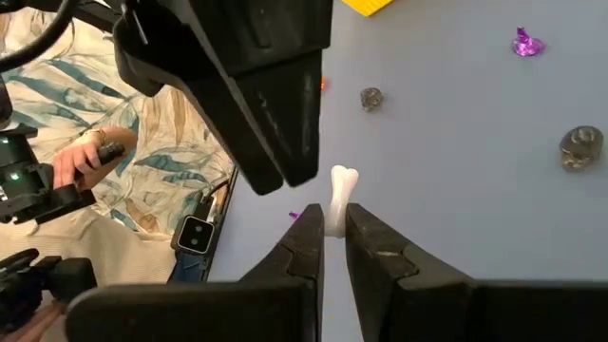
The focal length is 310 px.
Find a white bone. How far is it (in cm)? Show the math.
Location: (339, 199)
Edges: (334, 236), (345, 167)
Apparent size = sqrt((345 - 334)^2 + (236 - 167)^2) = 70 px
Actual size: about 2.4 cm
Depth = focal length * actual size / apparent size = 310 * 2.4 / 70 = 10.6 cm
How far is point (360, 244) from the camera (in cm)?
8.1
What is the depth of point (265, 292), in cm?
3.6
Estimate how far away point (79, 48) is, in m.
1.690
